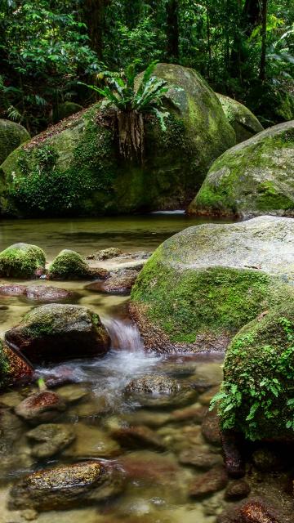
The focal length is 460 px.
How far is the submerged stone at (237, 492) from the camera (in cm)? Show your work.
Opposite edges: (224, 491), (250, 491)
Real span ≈ 10.2 cm
Span in the image = 250 - 224 = 26 px
Depth = focal length · real span / span in the image = 460 · 10.2 / 26 = 180.5 cm
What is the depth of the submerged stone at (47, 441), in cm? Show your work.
Opposite edges: (26, 436), (75, 436)
Real span ≈ 24.5 cm
Span in the image = 75 - 26 = 49 px
Depth = focal length · real span / span in the image = 460 · 24.5 / 49 = 230.0 cm
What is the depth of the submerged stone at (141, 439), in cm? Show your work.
Opposite edges: (110, 434), (162, 439)
Real span ≈ 26.5 cm
Span in the image = √((162 - 110)² + (439 - 434)²) = 52 px
Depth = focal length · real span / span in the image = 460 · 26.5 / 52 = 234.4 cm
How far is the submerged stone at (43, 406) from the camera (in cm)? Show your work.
Opposite edges: (14, 411), (65, 401)
Real span ≈ 28.7 cm
Span in the image = √((65 - 14)² + (411 - 401)²) = 52 px
Depth = focal length · real span / span in the image = 460 · 28.7 / 52 = 253.9 cm
